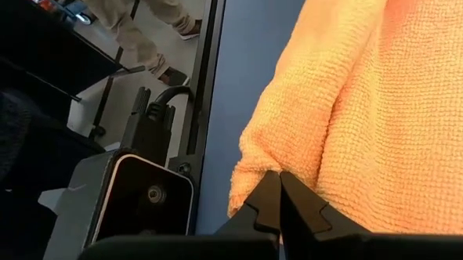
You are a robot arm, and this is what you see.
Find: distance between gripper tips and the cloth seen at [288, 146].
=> 1.7 cm
